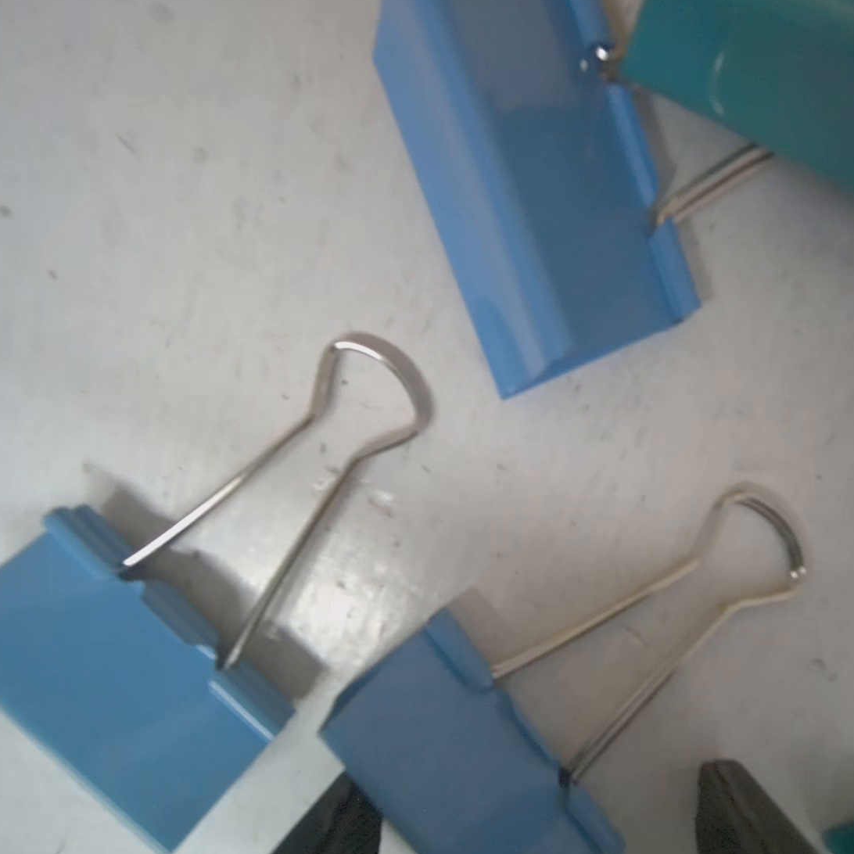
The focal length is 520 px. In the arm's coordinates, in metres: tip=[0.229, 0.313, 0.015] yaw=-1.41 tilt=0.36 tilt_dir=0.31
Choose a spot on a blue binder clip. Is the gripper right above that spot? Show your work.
Blue binder clip: pixel (92, 654)
Where the gripper would land: (516, 783)
Gap right in the picture: about -0.069 m
Gap up in the picture: about 0.025 m
Picture right, in the arm's axes = (cos(yaw), sin(yaw)) = (cos(-1.41), sin(-1.41)) = (0.160, -0.987)
Picture up, in the arm's axes = (-sin(yaw), cos(yaw)) = (0.987, 0.160)
Move = gap right * picture right + gap up * picture up = -0.069 * (0.160, -0.987) + 0.025 * (0.987, 0.160) = (0.014, 0.072) m
Goal = tip + move = (0.229, 0.313) + (0.014, 0.072) = (0.243, 0.385) m
Length of the move = sqrt(0.014^2 + 0.072^2) = 0.073 m
Lined up (within 0.02 m)? 0.073 >= 0.02, so no
